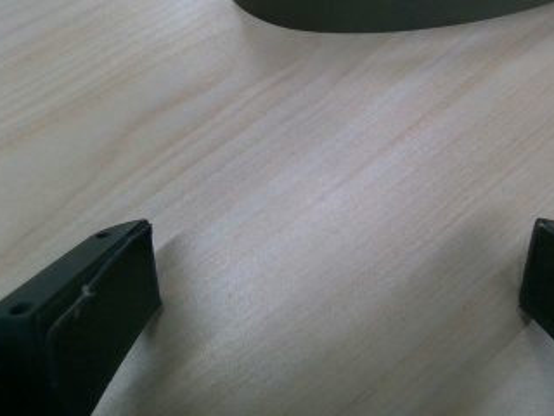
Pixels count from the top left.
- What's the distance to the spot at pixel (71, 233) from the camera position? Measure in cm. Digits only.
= 10.4
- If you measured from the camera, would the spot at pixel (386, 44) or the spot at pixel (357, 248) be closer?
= spot at pixel (357, 248)
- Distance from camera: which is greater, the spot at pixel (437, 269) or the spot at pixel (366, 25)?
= spot at pixel (366, 25)
